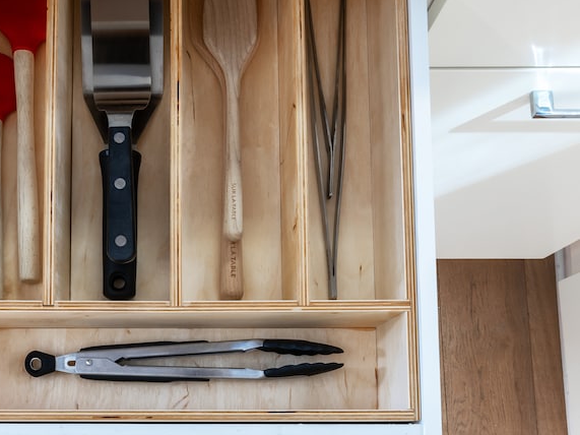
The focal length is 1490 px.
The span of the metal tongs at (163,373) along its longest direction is 0.3 m.
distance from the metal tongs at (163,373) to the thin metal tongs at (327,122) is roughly 0.3 m
